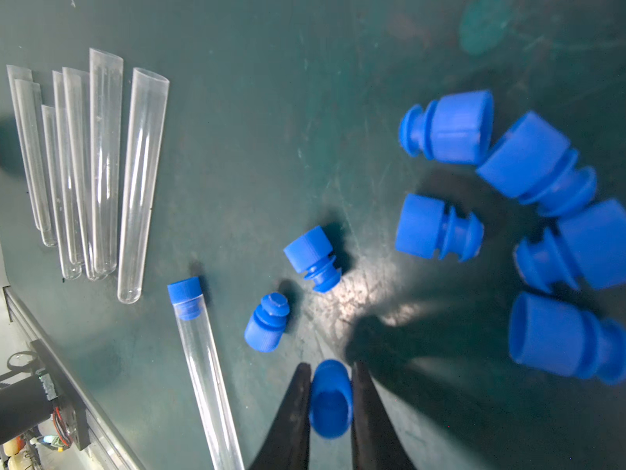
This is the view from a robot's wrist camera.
Measured from the camera, the closer of the spot at (35, 337) and the blue stopper at pixel (330, 402) is the blue stopper at pixel (330, 402).
The estimated depth of the spot at (520, 293) from the camera is six centimetres.
The photo places the spot at (13, 402) at a depth of thirty-six centimetres.
The camera sees the spot at (97, 380) at a depth of thirty-two centimetres.
The distance between the camera and the spot at (531, 138) comes out to five centimetres.
